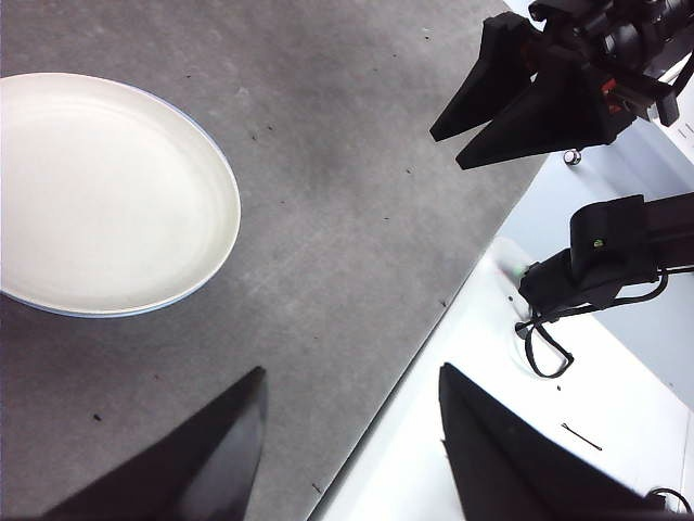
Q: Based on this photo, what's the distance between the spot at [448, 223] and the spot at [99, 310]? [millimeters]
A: Around 382 millimeters.
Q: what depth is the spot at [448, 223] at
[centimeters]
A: The spot at [448, 223] sits about 56.2 centimeters away.
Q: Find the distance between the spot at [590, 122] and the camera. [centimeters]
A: It's about 29.7 centimeters away.
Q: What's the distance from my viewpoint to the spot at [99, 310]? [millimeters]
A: I'd estimate 288 millimeters.
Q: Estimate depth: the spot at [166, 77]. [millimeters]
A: Somewhere near 455 millimeters.
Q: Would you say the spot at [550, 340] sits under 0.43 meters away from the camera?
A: No
